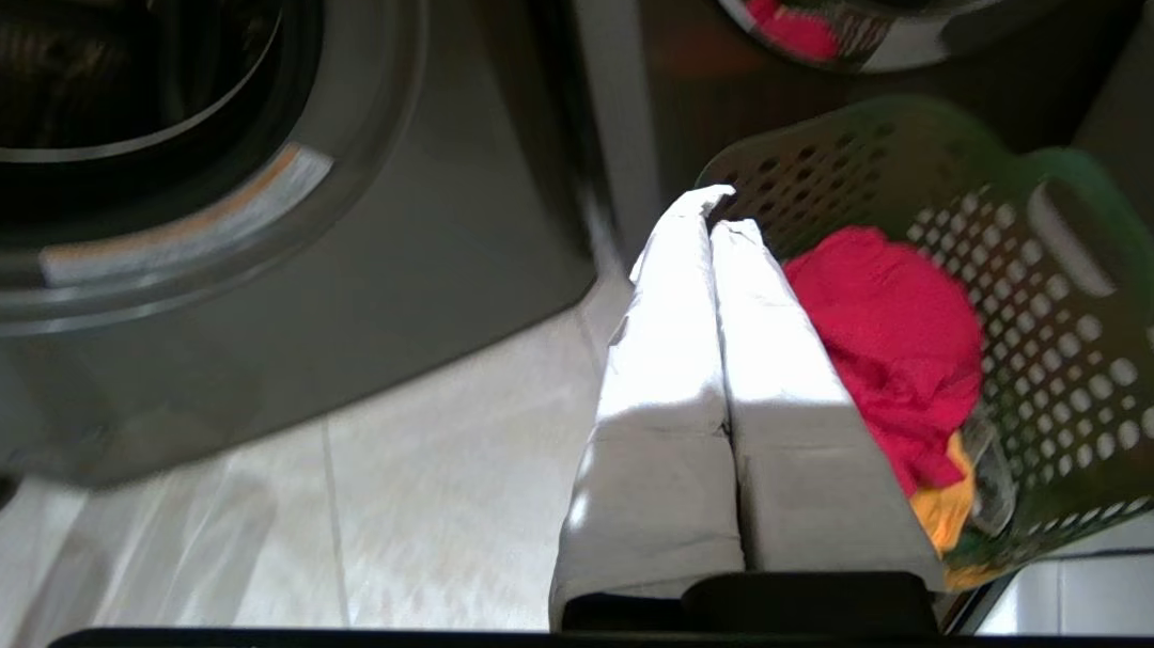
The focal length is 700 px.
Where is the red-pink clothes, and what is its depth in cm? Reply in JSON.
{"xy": [888, 328], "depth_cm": 65.9}
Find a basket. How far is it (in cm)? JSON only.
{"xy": [1028, 307], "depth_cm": 59.8}
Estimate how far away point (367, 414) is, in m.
0.834
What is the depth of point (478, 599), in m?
0.718
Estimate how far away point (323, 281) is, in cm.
64.9
